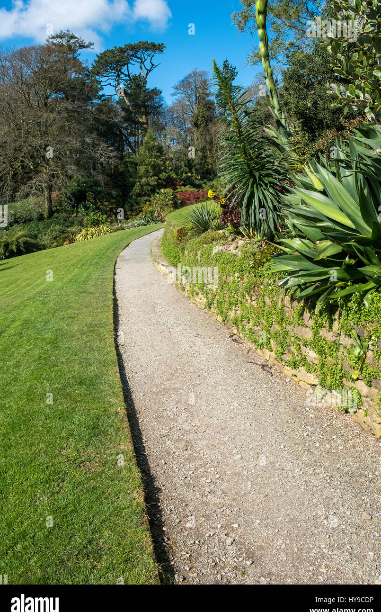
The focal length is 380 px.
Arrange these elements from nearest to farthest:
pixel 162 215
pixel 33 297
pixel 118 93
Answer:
1. pixel 33 297
2. pixel 162 215
3. pixel 118 93

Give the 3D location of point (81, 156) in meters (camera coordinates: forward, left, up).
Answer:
(26.36, 7.64, 10.49)

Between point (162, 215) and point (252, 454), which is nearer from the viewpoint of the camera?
point (252, 454)

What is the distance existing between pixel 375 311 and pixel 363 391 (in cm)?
84

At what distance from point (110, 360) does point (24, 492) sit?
9.02 feet

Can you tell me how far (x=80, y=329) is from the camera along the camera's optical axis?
7.11m

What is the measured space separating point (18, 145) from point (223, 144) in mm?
21368

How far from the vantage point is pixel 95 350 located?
622 centimetres

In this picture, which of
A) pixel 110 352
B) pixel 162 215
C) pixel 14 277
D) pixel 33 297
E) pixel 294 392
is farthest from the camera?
pixel 162 215

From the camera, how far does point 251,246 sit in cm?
618

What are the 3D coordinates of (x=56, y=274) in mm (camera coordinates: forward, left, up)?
(13086, 4649, 1094)

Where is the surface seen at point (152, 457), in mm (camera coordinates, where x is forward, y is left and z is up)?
(3813, 378, -1508)

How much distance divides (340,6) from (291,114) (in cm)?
1185

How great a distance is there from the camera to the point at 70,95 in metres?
27.1

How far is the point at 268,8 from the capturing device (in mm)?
19109

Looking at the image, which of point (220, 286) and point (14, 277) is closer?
point (220, 286)

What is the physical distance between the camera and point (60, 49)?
2693cm

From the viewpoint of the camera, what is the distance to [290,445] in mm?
3772

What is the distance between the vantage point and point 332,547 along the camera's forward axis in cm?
268

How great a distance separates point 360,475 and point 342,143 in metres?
4.31

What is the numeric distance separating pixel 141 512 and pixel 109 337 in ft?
13.5
